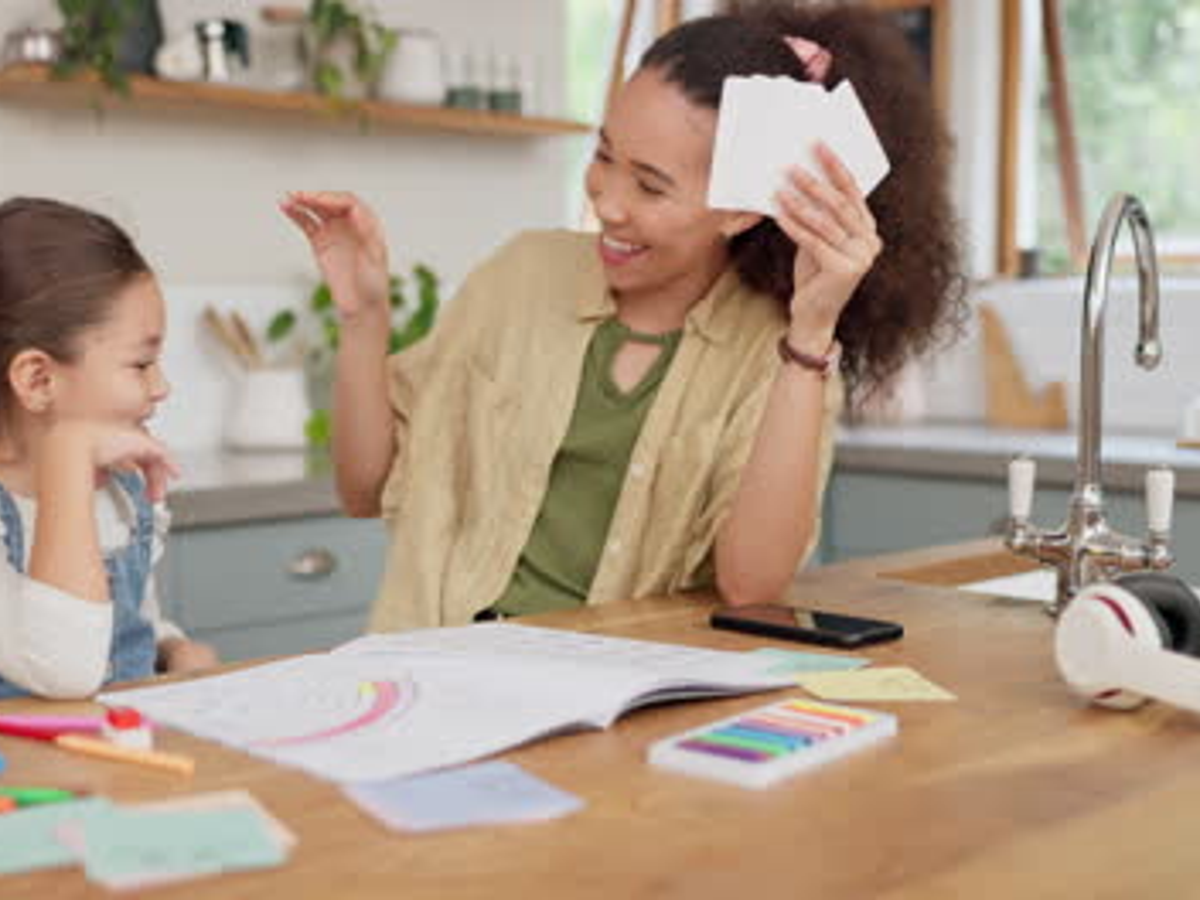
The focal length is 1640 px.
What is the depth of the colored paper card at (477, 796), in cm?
93.1
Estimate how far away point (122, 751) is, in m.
1.016
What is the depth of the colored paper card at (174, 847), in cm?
83.7
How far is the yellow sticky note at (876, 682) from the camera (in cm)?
125.5
